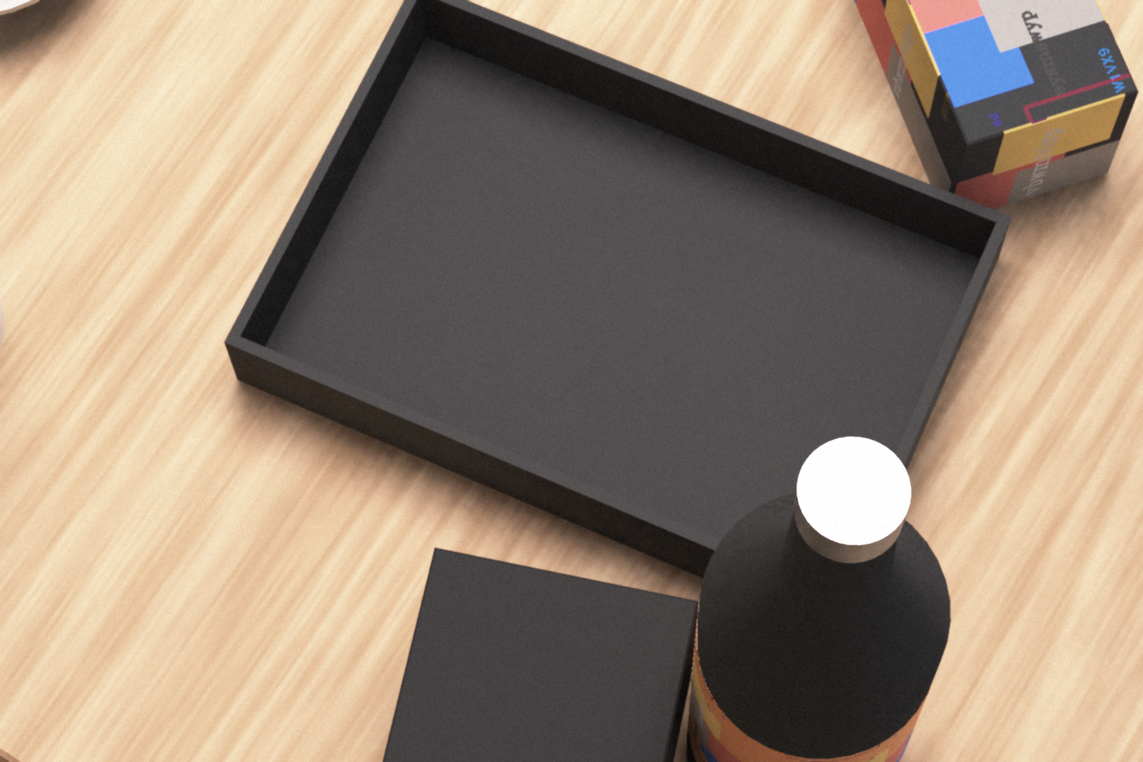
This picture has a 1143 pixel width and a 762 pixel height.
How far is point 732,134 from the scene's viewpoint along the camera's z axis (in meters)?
1.111

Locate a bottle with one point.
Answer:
[820,620]

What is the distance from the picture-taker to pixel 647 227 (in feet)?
3.684

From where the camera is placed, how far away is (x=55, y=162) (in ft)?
3.738

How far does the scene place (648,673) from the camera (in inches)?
38.06

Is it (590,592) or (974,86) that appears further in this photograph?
(974,86)

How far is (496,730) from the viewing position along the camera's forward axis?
0.961 metres

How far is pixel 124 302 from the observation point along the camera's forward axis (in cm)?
111.8

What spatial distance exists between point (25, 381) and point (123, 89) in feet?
0.416

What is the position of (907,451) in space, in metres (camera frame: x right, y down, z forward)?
(0.121, 0.026, 1.050)

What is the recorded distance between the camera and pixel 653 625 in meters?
0.972

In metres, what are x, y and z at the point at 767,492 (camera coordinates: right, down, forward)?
(0.073, 0.042, 1.085)

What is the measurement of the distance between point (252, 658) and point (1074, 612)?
303 mm

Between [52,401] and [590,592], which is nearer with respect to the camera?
[590,592]

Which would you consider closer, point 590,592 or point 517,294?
point 590,592

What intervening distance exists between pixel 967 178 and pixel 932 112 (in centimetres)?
2.8

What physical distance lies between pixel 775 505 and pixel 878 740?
0.082 meters

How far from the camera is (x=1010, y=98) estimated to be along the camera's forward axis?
1.062 metres
